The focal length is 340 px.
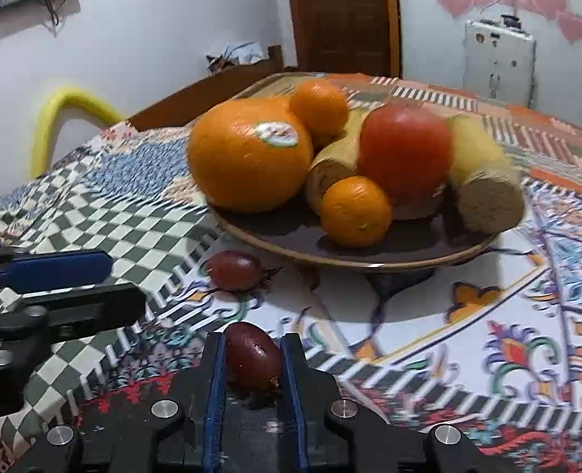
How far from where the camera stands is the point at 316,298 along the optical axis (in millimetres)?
159

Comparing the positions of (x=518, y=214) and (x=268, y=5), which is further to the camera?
(x=268, y=5)

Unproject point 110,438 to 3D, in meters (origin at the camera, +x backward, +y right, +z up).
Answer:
(-0.063, -0.042, -0.049)

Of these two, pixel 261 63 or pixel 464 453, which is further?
pixel 261 63

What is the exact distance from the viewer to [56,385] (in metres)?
0.12

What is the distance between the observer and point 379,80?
1.17 m

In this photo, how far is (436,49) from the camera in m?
1.68

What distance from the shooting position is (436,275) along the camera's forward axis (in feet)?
0.54

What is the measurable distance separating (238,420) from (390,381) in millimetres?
60

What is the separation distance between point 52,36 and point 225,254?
139.7 centimetres

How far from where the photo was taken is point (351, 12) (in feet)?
7.25

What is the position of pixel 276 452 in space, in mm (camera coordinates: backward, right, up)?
(-101, -3, -75)

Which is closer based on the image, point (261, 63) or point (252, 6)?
point (261, 63)

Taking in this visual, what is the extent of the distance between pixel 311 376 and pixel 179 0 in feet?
6.56

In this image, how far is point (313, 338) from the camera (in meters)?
0.14

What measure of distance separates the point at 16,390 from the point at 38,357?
1.8 cm

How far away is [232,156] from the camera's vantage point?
0.16 meters
